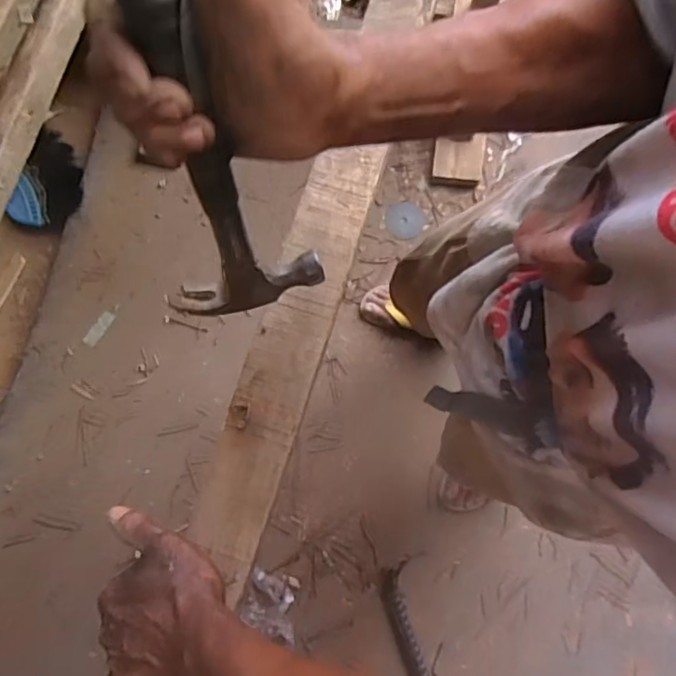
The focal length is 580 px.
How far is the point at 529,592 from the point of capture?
1251 mm

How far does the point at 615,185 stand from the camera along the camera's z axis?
0.307 m

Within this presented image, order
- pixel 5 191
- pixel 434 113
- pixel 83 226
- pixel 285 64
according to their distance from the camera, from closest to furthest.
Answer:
pixel 285 64 < pixel 434 113 < pixel 5 191 < pixel 83 226

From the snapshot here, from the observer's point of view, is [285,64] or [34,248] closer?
[285,64]

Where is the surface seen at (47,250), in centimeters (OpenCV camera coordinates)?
(-71.7, -21.6, 139.0)

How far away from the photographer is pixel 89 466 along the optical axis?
1242mm

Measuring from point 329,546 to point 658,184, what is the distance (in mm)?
1109

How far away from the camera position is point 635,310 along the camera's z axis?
0.290 metres

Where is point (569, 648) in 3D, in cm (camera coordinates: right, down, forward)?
(45.6, 61.4, 122.5)

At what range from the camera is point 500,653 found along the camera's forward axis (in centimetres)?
122.5

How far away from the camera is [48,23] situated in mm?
545

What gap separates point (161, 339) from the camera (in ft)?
4.320

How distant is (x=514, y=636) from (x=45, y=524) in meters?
0.988

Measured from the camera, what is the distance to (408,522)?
126.3 cm

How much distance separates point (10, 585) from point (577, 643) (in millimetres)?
1148

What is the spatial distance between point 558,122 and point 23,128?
1.568ft

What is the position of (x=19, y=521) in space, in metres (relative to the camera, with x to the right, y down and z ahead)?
(-0.668, 0.384, 1.212)

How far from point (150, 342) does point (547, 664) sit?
3.474 ft

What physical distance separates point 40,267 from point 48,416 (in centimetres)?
38.4

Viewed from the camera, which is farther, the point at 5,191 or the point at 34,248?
the point at 34,248

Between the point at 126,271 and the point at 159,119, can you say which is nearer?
the point at 159,119

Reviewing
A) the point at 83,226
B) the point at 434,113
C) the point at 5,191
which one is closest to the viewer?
the point at 434,113

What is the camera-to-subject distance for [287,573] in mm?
1216
